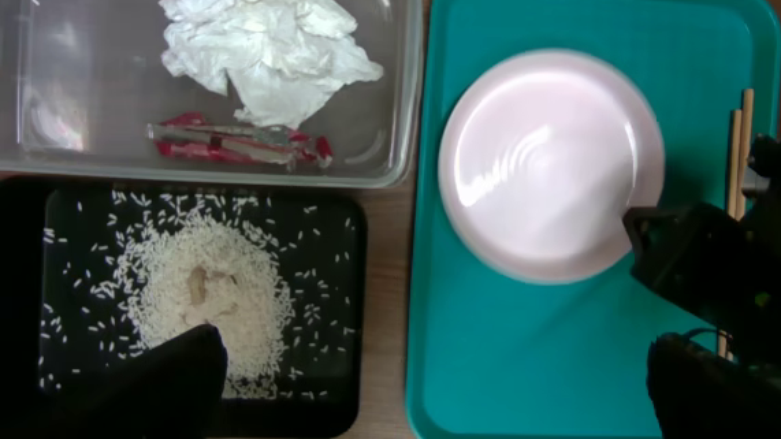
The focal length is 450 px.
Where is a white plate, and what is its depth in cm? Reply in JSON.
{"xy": [551, 159], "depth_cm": 37.9}
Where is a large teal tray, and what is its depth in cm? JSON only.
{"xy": [527, 352], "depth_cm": 38.2}
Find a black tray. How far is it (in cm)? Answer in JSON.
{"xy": [47, 200], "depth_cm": 34.8}
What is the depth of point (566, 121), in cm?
37.9
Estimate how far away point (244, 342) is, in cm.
36.0
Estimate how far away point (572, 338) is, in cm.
38.5
